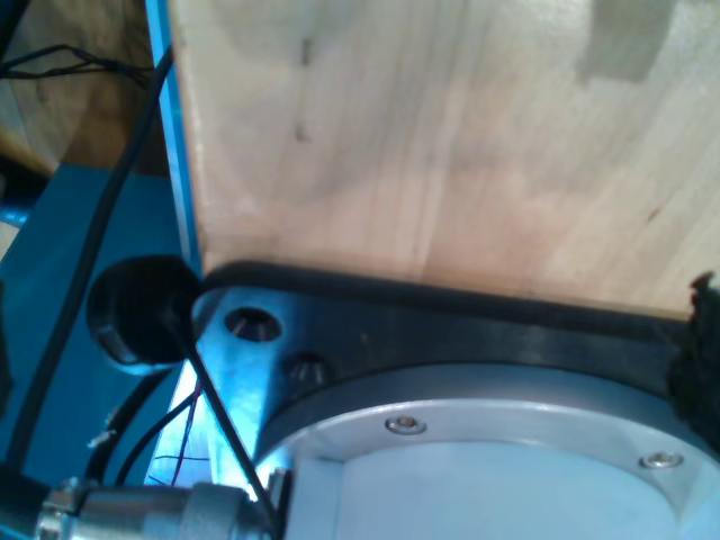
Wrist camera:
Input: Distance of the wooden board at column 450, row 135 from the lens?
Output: The wooden board at column 450, row 135 appears at a camera distance of 10.9 centimetres.
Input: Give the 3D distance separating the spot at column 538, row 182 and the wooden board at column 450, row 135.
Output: The vector from the spot at column 538, row 182 to the wooden board at column 450, row 135 has a length of 1.7 centimetres.
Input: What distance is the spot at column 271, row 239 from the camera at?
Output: Measured from the camera, the spot at column 271, row 239 is 13.0 centimetres away.
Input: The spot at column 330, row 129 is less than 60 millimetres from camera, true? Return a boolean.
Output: False
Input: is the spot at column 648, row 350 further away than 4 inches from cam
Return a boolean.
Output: True
